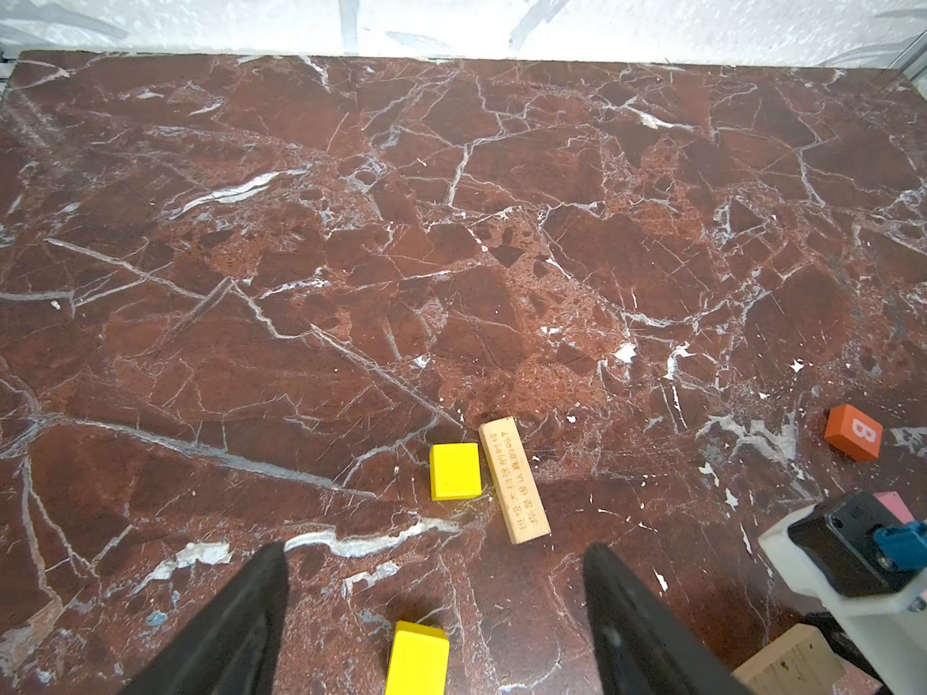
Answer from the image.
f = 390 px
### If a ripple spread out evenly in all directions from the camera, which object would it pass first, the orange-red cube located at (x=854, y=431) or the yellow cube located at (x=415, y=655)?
the yellow cube

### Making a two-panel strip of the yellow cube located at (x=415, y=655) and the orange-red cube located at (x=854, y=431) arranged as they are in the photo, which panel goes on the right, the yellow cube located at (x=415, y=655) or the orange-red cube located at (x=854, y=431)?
the orange-red cube

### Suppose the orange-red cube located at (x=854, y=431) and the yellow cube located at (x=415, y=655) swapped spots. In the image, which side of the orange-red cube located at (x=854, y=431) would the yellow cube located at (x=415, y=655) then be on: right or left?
right

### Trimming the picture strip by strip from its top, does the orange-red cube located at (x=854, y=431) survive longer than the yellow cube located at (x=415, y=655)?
no

